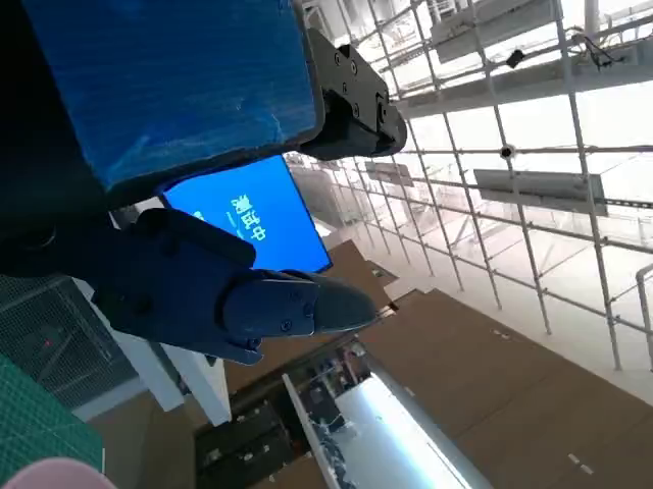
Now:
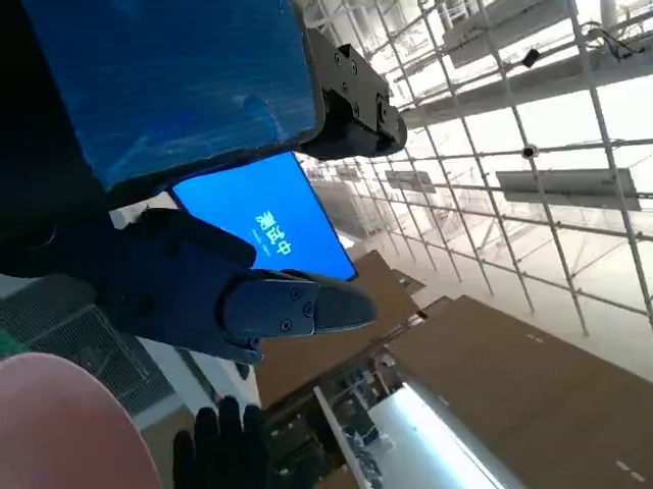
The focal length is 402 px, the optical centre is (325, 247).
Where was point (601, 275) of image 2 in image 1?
[567, 276]
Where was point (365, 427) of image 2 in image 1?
[331, 415]
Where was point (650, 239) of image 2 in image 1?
[615, 244]
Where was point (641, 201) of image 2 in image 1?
[609, 207]
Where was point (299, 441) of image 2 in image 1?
[265, 427]
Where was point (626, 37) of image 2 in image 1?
[607, 45]
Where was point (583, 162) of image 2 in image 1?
[557, 166]
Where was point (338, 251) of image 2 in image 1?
[314, 239]
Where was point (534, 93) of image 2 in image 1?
[515, 93]
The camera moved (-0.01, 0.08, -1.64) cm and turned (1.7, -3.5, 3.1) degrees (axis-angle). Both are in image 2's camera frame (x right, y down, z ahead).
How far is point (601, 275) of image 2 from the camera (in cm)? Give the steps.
In image 1: (567, 276)
Lens distortion: small
Corrected for the turn = (567, 276) rotated by (-1.7, 3.5, -3.1) degrees = (604, 275)
Disparity in x = 604 - 601 = 3 px, too small to triangulate
Estimated depth ≈ 299.6 cm
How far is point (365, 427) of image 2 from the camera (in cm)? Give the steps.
In image 1: (331, 415)
Lens distortion: small
Corrected for the turn = (331, 415) rotated by (-1.7, 3.5, -3.1) degrees = (365, 429)
Disparity in y = 429 - 427 = 2 px, too small to triangulate
Estimated depth ≈ 247.5 cm
